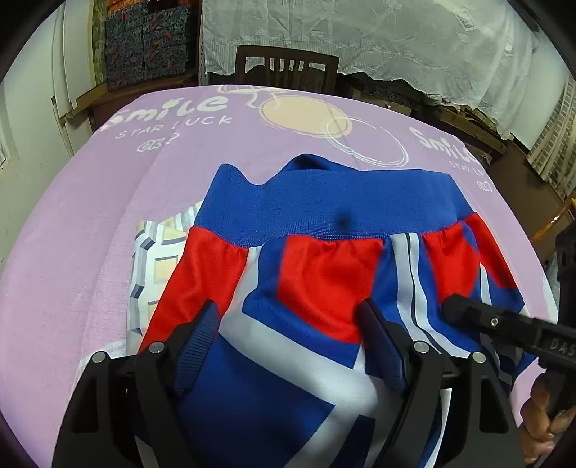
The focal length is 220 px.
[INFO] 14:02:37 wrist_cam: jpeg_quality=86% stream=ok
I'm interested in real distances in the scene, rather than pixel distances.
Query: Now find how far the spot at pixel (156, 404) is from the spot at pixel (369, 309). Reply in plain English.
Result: It's about 9.5 cm.
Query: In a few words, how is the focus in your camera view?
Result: Mostly sharp and clear
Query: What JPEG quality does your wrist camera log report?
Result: The log reports a JPEG quality of 86%.
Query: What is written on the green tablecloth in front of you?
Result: The tablecloth is purple rather than green, and the words on it include "Smile" and "Star Luck".
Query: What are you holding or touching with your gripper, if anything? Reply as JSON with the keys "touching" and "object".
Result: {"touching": true, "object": "striped fabric in red, white and blue"}
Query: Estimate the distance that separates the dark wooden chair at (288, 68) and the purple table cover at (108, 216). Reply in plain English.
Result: Estimated: 78.5 cm.
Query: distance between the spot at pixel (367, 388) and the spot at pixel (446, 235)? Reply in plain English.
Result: Best guess: 12.4 cm.
